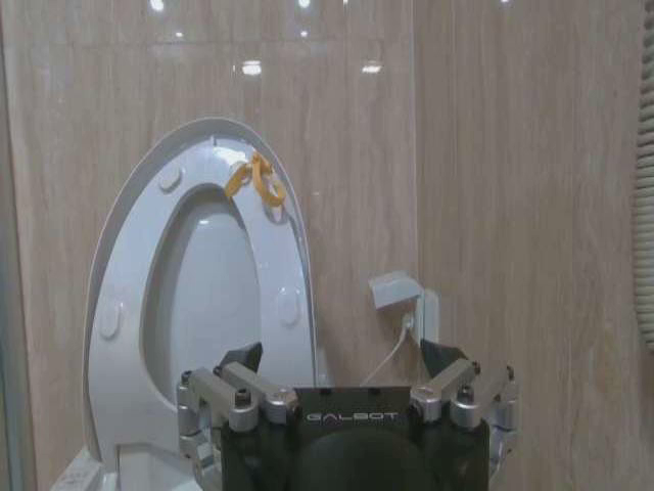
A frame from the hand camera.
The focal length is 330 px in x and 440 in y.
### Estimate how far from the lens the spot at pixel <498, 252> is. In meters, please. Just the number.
0.524

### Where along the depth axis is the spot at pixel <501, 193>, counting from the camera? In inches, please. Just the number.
20.2

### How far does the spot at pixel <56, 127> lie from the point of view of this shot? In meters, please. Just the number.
0.853

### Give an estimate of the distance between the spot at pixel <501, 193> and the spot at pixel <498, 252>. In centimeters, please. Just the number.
6.9

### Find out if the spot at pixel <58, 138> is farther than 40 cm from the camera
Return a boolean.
True

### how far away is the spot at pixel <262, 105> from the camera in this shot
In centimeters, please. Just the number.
88.0

